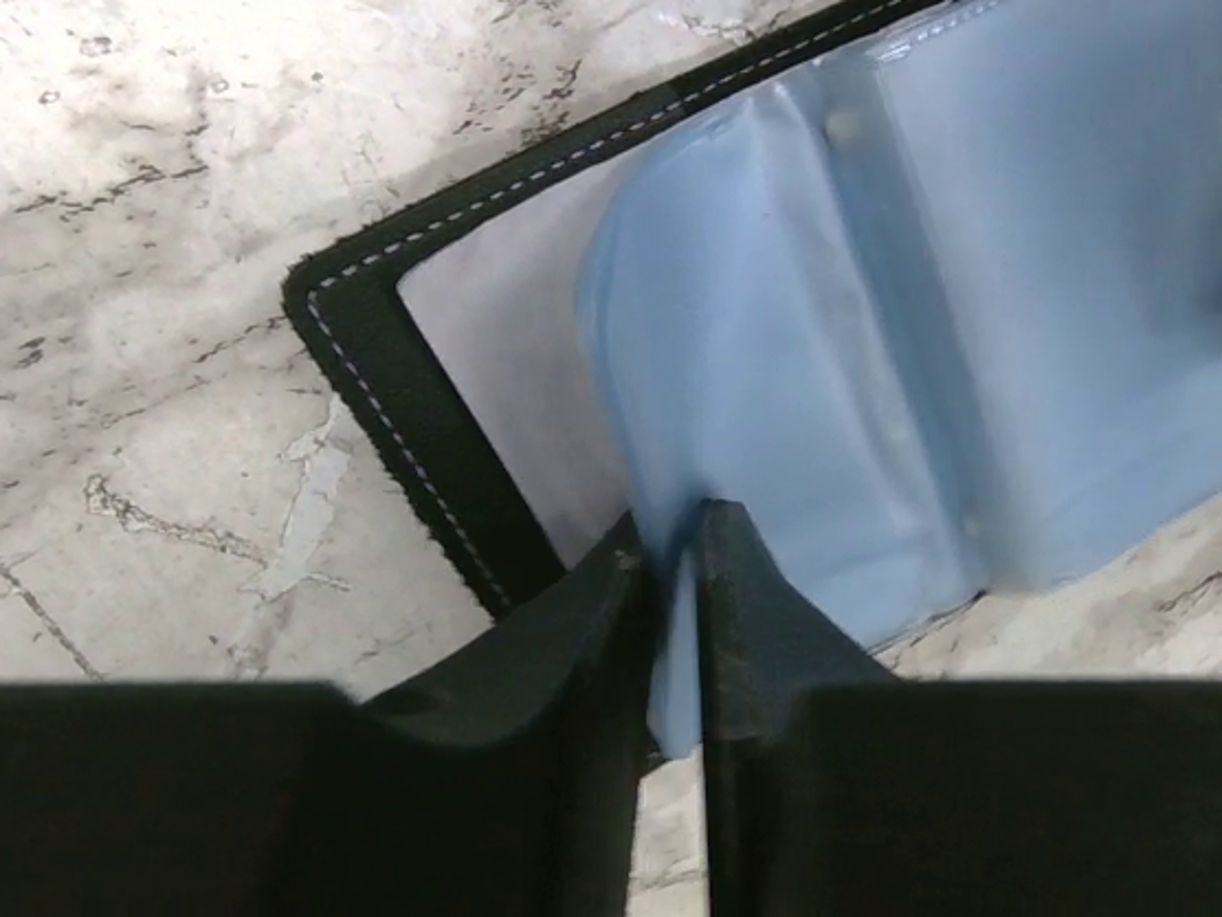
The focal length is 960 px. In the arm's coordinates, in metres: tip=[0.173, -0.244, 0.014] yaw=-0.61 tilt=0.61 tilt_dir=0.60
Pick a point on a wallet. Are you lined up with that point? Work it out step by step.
Wallet: at (869, 291)
Going straight down, the gripper lands at: (678, 519)
Gap right in the picture ≈ 0.031 m
Gap up in the picture ≈ 0.035 m
Picture right, in the arm's axes = (cos(yaw), sin(yaw)) = (cos(-0.61), sin(-0.61)) = (0.820, -0.573)
Picture up, in the arm's axes = (-sin(yaw), cos(yaw)) = (0.573, 0.820)
Move = gap right · picture right + gap up · picture up = 0.031 · (0.820, -0.573) + 0.035 · (0.573, 0.820) = (0.045, 0.011) m
New position = tip + move = (0.173, -0.244) + (0.045, 0.011) = (0.218, -0.233) m
Distance to move = √(0.045² + 0.011²) = 0.046 m
Lined up (within 0.02 m)? 0.046 ≥ 0.02, so no
